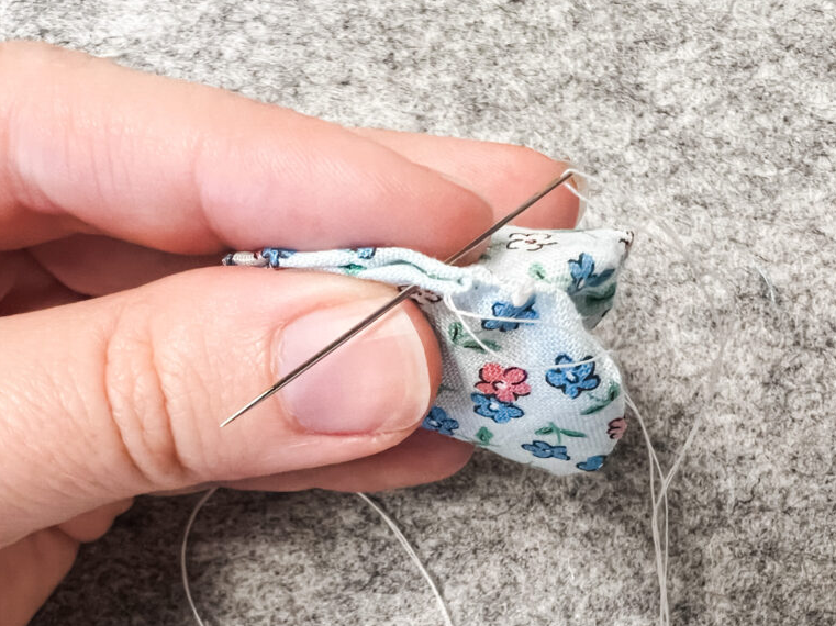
What's the real length of the sewing needle, longest dimension? A rough figure will do.
close to 42 mm
How far is it from the light blue fabric near [511, 337] over to the sewing needle near [391, 304]? A rough figure will do.
~13 mm
